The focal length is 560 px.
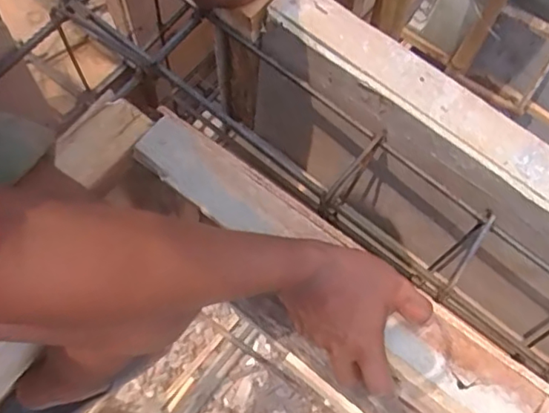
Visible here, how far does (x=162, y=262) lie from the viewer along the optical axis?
0.351 meters

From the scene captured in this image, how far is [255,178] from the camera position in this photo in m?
0.542

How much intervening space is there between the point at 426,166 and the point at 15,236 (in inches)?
18.27

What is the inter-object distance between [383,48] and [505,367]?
1.112 ft

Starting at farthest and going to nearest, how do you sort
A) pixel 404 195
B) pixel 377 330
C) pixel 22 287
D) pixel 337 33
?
pixel 404 195 > pixel 337 33 > pixel 377 330 > pixel 22 287

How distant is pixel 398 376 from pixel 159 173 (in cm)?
28.8

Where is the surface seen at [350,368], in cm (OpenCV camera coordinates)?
(6.7, 14.3, 49.5)

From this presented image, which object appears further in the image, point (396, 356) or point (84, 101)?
point (84, 101)

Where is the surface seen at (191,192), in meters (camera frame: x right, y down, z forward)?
(-0.080, -0.014, 0.533)

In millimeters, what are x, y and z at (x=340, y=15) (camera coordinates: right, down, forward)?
(72, -208, 607)

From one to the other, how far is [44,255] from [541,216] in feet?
1.587

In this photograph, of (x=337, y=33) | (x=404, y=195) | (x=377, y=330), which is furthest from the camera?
(x=404, y=195)

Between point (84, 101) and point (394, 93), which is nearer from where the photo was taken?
point (394, 93)

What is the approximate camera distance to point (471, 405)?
0.482 m

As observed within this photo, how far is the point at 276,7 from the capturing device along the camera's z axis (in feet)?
1.984

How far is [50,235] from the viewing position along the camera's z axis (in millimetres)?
309

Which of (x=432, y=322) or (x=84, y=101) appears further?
(x=84, y=101)

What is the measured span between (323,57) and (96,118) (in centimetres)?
24.5

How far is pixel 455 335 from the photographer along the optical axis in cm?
50.6

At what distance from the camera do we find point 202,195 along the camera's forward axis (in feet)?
1.751

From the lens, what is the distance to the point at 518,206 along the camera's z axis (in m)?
0.584

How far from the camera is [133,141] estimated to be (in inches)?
21.84

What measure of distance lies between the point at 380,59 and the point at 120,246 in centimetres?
37.6
